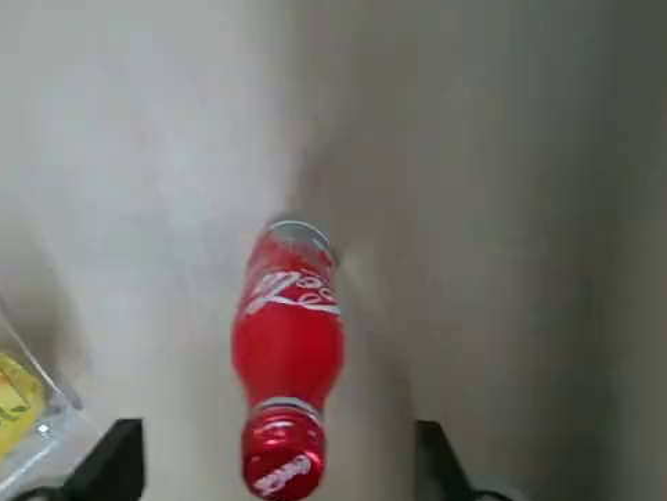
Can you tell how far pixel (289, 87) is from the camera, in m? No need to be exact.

0.31 m.

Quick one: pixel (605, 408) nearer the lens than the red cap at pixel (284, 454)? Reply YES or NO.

NO.

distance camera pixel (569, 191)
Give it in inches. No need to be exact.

13 in.

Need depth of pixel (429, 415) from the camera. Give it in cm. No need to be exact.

39 cm.

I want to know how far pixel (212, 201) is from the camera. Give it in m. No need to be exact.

0.33 m.

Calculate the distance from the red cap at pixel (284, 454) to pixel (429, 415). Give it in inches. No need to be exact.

9 in.

